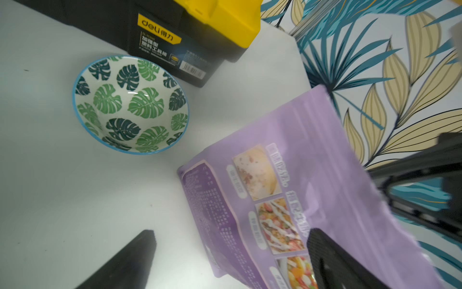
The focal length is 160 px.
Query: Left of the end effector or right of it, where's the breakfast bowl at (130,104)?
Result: The answer is left.
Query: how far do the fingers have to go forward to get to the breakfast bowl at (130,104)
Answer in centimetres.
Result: The breakfast bowl at (130,104) is 17.0 centimetres ahead.
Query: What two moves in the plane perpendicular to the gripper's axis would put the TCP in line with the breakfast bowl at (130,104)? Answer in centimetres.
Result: Go 14.5 centimetres to the left and 3.0 centimetres up.
